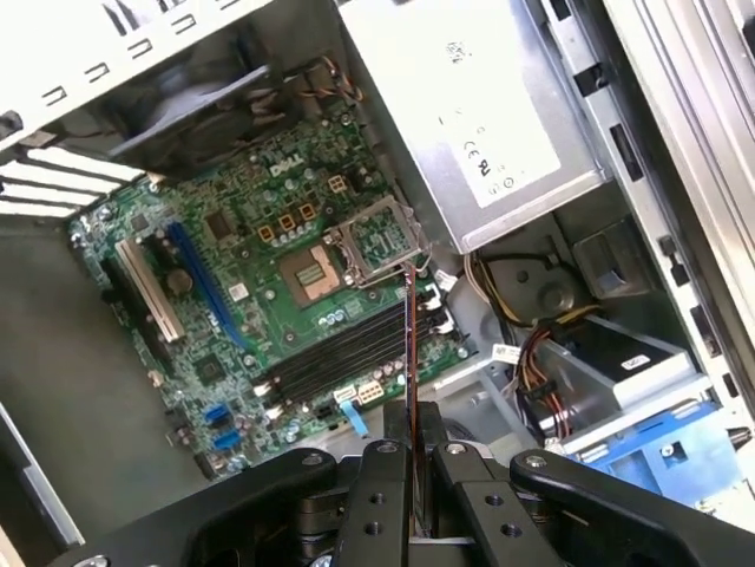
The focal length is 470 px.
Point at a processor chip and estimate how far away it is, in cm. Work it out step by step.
Pixel: (310, 277)
Edges: (297, 251), (322, 296)
Span in pixels = √((322 − 297)² + (296 − 251)²) = 51 px
Real span ≈ 4.1 cm
Depth = focal length × real span / span in pixels = 470 × 4.1 / 51 = 37.8 cm
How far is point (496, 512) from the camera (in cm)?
8.6
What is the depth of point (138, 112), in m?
0.224
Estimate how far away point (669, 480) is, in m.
0.222
